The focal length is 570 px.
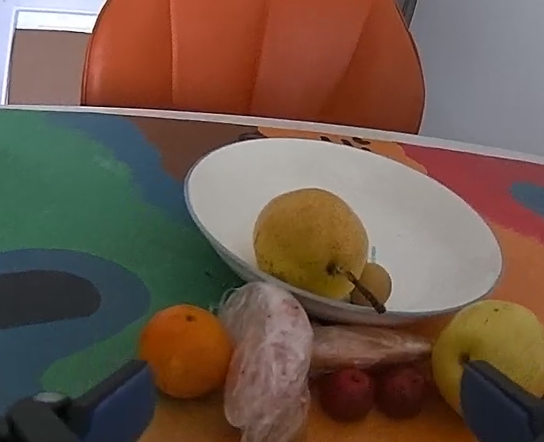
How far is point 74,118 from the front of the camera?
487 millimetres

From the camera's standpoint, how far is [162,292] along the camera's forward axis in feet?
1.008

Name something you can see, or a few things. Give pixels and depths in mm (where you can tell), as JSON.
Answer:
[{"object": "green-yellow pear", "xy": [496, 347]}, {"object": "yellow pear", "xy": [310, 241], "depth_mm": 271}, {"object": "orange chair", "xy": [253, 47], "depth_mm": 787}, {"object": "white bowl", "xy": [439, 214], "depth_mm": 394}, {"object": "small brown fruit", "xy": [376, 279]}]

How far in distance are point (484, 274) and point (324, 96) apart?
1.736 feet

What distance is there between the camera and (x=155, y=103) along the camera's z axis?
2.427ft

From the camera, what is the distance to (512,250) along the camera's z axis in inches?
17.10

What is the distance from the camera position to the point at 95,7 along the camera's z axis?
1.719m

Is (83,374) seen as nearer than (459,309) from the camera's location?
Yes

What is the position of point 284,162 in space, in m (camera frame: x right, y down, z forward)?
(0.009, -0.043, 0.414)

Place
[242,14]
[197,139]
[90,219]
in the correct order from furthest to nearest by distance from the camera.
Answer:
1. [242,14]
2. [197,139]
3. [90,219]

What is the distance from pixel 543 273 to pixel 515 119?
1.131 metres

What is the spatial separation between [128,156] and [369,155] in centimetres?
19.0

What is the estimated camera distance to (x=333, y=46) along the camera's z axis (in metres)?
0.787

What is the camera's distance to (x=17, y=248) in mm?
312

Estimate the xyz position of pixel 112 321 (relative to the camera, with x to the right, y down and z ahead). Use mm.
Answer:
(-83, 51, 279)

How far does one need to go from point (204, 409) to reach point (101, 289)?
9.7 centimetres

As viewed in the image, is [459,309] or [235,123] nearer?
[459,309]

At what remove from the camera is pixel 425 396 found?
255 millimetres
